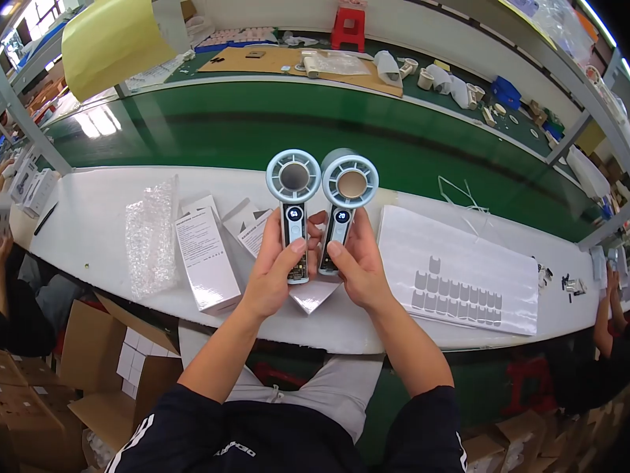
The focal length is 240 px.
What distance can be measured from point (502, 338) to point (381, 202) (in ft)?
1.388

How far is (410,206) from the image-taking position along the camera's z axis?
1.583ft

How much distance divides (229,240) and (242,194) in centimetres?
9.6

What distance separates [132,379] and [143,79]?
131.6 centimetres

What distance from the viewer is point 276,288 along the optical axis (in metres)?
0.257

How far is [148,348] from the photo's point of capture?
2.232 feet

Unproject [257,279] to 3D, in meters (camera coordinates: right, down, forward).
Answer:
(-0.065, 0.048, 0.265)

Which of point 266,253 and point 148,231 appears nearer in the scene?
point 266,253

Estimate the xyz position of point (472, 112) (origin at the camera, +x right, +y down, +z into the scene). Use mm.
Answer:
(665, -517, 753)

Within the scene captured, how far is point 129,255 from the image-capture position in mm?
369

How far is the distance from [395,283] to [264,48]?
107.8 centimetres

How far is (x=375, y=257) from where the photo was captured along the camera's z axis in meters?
0.286

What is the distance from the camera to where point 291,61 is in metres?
0.758

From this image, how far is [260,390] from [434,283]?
18.43 inches

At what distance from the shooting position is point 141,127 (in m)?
0.976

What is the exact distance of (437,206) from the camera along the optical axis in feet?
1.608

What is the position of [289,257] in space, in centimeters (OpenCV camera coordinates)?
(-2.7, 2.2, 25.7)

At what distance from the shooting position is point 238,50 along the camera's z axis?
0.804 m

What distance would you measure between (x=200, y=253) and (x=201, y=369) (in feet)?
0.572
